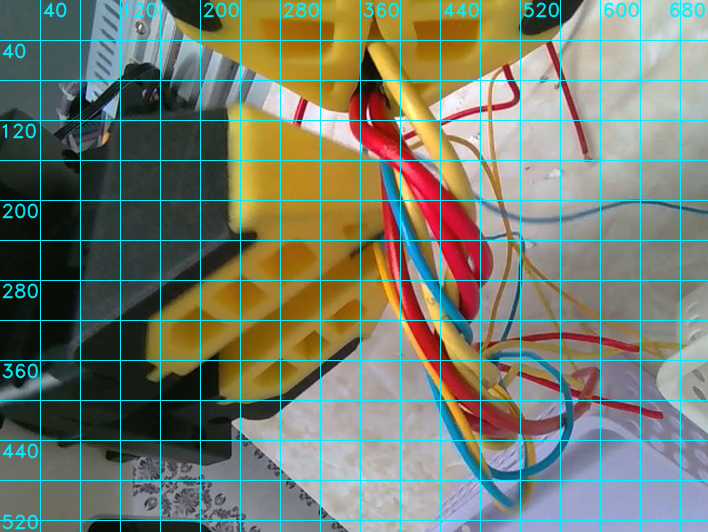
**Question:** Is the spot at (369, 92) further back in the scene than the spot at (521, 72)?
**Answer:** No.

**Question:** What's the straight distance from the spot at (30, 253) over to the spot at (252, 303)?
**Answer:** 5.2cm.

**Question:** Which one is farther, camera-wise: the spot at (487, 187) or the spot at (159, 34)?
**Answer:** The spot at (159, 34).

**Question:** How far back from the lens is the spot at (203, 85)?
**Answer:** 38.3cm.

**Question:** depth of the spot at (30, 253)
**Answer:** 10.7cm.

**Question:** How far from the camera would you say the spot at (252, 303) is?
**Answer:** 9.9cm.

